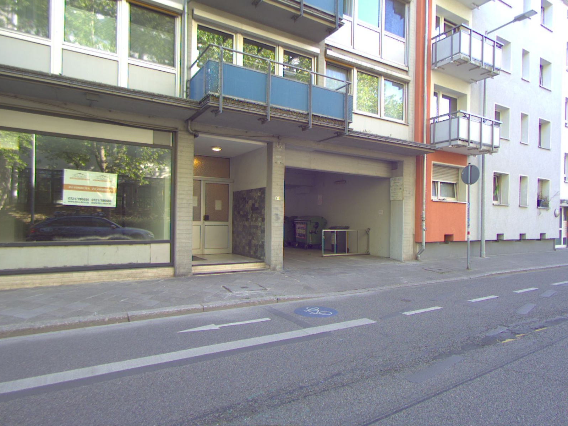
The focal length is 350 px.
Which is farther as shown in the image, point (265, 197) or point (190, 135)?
point (265, 197)

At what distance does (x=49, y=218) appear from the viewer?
18.3 metres

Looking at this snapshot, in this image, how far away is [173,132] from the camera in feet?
26.5

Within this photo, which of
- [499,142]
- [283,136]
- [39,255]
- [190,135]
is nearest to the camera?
[39,255]

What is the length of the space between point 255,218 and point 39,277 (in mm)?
5274

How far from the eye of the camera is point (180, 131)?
8.10 meters

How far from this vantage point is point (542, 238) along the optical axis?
17912 millimetres

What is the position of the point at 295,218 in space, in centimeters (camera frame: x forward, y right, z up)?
(1593, 52, -25)

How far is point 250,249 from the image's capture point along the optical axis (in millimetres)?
10288

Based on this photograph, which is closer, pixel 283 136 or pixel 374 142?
pixel 283 136

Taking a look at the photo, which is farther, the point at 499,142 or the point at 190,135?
the point at 499,142

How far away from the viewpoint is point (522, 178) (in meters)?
16.6

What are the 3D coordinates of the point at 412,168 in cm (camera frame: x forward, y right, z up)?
(1256, 452, 151)

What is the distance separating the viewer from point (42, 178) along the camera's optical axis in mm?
16433

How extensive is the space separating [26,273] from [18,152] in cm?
602

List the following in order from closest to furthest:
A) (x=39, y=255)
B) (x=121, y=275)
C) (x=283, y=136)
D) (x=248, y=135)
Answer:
(x=39, y=255), (x=121, y=275), (x=248, y=135), (x=283, y=136)

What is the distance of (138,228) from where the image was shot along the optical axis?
38.2ft

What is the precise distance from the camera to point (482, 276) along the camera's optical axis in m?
9.88

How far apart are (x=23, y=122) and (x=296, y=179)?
11.1 m

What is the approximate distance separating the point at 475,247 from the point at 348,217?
5.35 meters

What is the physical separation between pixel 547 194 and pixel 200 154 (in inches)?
669

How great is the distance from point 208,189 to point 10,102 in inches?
219

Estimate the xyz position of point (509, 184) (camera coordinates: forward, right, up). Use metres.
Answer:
(15.85, 9.96, 1.22)
